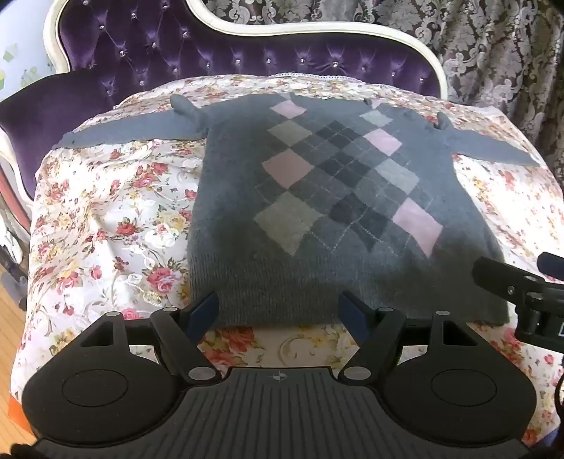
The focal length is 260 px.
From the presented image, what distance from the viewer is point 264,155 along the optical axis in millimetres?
336

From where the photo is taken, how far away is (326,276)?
20.6 cm

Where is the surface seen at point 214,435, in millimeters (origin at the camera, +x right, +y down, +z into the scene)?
(-13, 40, 40)

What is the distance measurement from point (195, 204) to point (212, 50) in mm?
642

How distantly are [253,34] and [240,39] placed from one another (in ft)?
0.132

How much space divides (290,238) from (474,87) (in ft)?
3.201

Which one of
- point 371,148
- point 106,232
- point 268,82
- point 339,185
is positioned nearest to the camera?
point 106,232

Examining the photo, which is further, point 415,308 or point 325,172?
point 325,172

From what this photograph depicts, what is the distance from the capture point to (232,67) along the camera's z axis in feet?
2.184

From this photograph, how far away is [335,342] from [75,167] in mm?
487

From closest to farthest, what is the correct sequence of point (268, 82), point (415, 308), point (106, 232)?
point (415, 308)
point (106, 232)
point (268, 82)

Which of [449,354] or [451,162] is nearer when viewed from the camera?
[449,354]

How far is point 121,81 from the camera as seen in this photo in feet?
1.899

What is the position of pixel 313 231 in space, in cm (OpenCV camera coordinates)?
(3.1, -0.4, 23.2)

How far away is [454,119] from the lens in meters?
0.521

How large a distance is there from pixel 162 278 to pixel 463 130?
676 mm

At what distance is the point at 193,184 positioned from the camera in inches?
11.44

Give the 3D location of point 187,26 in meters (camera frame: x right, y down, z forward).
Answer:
(-0.273, -0.625, 0.564)

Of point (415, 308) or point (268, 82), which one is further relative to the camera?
point (268, 82)

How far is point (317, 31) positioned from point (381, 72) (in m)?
0.227

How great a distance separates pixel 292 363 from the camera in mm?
169

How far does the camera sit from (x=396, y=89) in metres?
0.612

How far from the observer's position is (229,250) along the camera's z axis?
222mm
